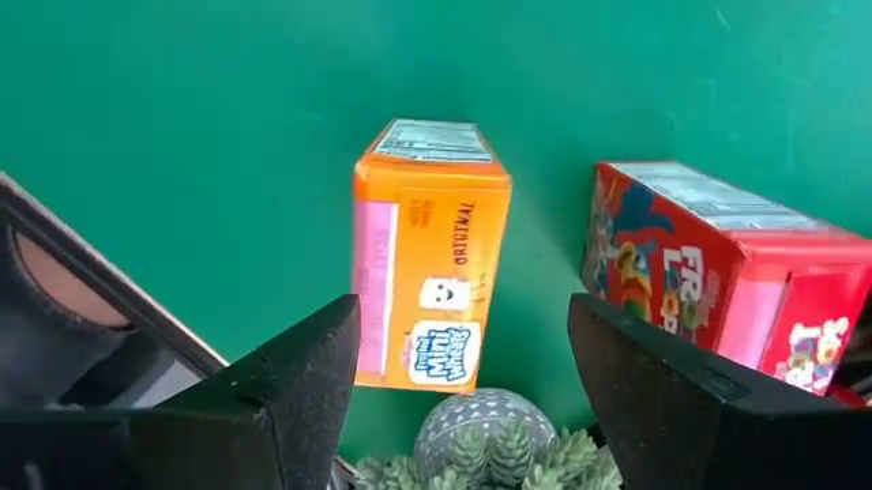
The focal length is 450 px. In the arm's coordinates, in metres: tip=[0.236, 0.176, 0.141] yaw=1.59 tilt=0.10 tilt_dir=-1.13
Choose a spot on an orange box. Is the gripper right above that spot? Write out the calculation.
Orange box: pixel (429, 259)
Where the gripper would land: (477, 280)
Error right in the picture ≈ -0.014 m
Error up in the picture ≈ 0.007 m
Picture right, in the arm's axes = (cos(yaw), sin(yaw)) = (cos(1.59), sin(1.59)) = (-0.019, 1.000)
Picture up, in the arm's axes = (-sin(yaw), cos(yaw)) = (-1.000, -0.019)
Move = error right × picture right + error up × picture up = -0.014 × (-0.019, 1.000) + 0.007 × (-1.000, -0.019) = (-0.007, -0.014) m
Goal = tip + move = (0.236, 0.176) + (-0.007, -0.014) = (0.229, 0.162) m
Distance to move = √((-0.007)² + (-0.014)²) = 0.016 m
Lined up (within 0.02 m)? 0.016 < 0.02, so yes
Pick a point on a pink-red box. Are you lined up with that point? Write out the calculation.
Pink-red box: pixel (709, 259)
Where the gripper would land: (477, 280)
Error right in the picture ≈ 0.074 m
Error up in the picture ≈ 0.002 m
Picture right, in the arm's axes = (cos(yaw), sin(yaw)) = (cos(1.59), sin(1.59)) = (-0.019, 1.000)
Picture up, in the arm's axes = (-sin(yaw), cos(yaw)) = (-1.000, -0.019)
Move = error right × picture right + error up × picture up = 0.074 × (-0.019, 1.000) + 0.002 × (-1.000, -0.019) = (-0.003, 0.074) m
Goal = tip + move = (0.236, 0.176) + (-0.003, 0.074) = (0.233, 0.250) m
Distance to move = √((-0.003)² + 0.074²) = 0.074 m
Lined up (within 0.02 m)? 0.074 ≥ 0.02, so no
